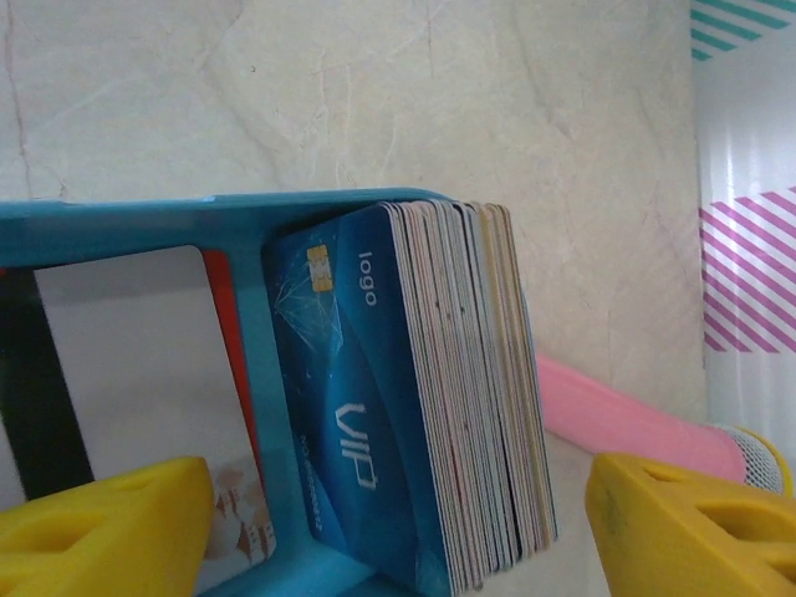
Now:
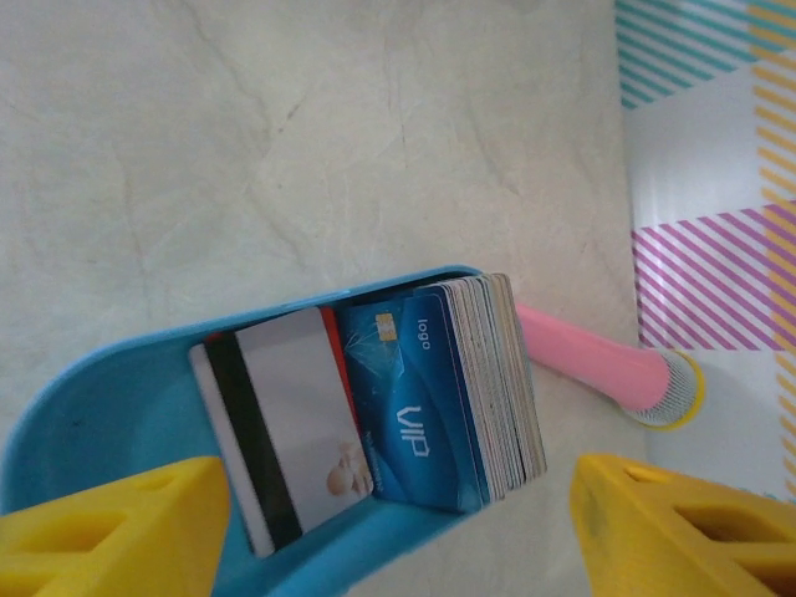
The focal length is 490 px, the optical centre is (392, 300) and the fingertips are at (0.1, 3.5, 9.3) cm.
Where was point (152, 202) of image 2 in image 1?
[49, 54]
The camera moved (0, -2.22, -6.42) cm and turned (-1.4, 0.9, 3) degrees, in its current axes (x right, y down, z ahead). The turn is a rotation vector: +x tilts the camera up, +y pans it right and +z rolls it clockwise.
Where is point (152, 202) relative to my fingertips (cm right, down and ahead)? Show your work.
In image 1: (49, 54)
Lens distortion: small
Corrected for the turn = (49, 54) rotated by (1.4, -0.9, -3) degrees = (20, 55)
Parallax in y = 55 − 202 = -147 px
Pixels from centre = 55 − 300 = -245 px
Depth = (focal length × move down − pixels from centre × move ahead) / parallax = (490 × (-2.22) − (-245) × (-6.42)) / (-147) = (-1087.8 − 1572.9) / (-147) = -2660.7 / (-147) = 18.1 cm
Right of the camera = (x − centre x) × depth / focal length = (152 − 392) × 18.1 / 490 = -8.9 cm
Down from the camera = (y − centre y) × depth / focal length = (202 − 300) × 18.1 / 490 = -3.6 cm
From the fingertips = (right, down, depth) − fingertips = (-8.9, -3.6, 18.1) − (0.1, 3.5, 9.3) = (-9.0, -7.1, 8.8) cm
Between the fingers? no
